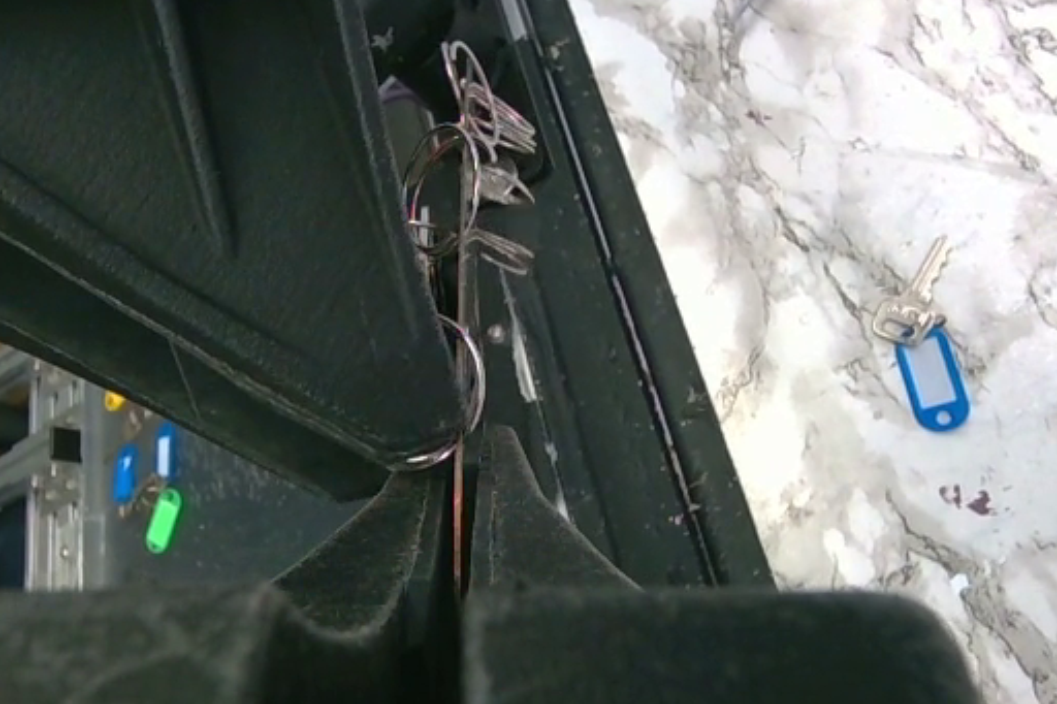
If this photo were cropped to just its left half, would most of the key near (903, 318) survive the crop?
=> no
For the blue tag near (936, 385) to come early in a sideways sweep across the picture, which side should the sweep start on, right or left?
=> right
